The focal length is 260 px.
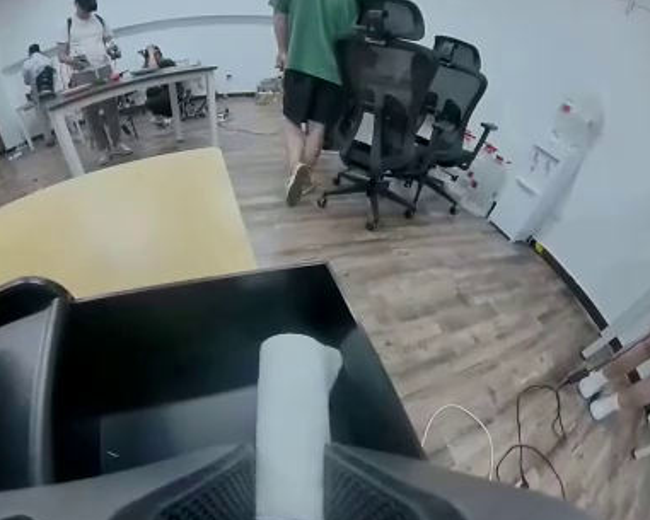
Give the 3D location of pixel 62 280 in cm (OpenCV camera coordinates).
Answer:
(-24.1, 0.4, 17.4)

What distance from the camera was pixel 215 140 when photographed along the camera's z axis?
6.895ft

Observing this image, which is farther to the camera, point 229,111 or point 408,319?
point 229,111

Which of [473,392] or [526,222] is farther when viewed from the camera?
[526,222]

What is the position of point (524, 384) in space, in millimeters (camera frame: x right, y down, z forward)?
(963, 521, 991)

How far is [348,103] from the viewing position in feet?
4.389

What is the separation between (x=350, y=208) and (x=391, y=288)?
71.6cm

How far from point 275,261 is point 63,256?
3.599 ft

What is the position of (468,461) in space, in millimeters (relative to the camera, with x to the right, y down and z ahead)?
(550, 683, 708)

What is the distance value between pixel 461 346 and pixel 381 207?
3.628ft

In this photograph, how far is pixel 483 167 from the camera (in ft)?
6.740

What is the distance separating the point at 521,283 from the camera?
1563 millimetres

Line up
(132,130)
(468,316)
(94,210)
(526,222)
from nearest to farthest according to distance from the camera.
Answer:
(94,210)
(468,316)
(526,222)
(132,130)

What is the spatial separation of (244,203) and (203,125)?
2.090m

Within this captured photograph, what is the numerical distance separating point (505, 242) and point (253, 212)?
188.5cm

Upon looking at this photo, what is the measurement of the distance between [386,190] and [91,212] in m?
1.765

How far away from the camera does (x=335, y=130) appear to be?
150.1cm

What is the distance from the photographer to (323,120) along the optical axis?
152.5 cm

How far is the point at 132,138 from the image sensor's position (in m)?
2.594

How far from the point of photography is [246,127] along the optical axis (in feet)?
9.792

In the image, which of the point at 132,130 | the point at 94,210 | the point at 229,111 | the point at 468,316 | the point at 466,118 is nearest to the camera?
the point at 94,210

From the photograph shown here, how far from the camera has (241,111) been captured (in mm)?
3596

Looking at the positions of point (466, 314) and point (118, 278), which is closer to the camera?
point (118, 278)
